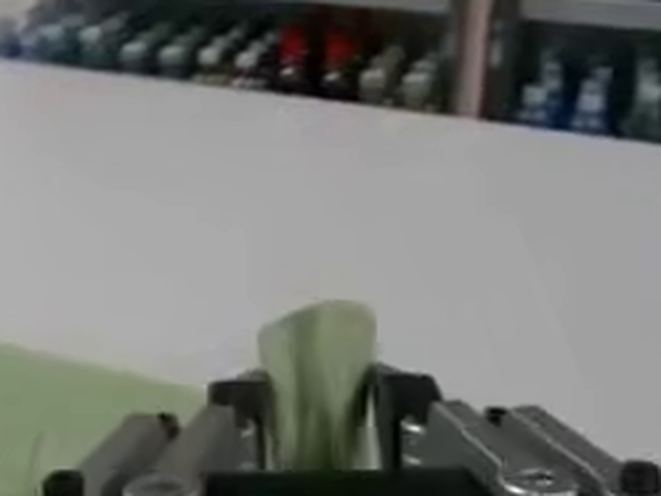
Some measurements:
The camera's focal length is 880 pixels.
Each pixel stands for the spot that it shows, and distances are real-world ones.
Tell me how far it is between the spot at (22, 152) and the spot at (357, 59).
Roughly 0.907 m in a straight line.

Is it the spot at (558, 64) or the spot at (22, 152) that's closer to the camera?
The spot at (22, 152) is the nearer one.

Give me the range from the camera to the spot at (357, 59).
Around 1.420 m.

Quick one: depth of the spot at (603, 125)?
It's about 1.314 m away.

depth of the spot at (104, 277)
0.453 m, roughly.

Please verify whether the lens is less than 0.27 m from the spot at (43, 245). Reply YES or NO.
NO.

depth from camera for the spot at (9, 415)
Around 0.350 m.

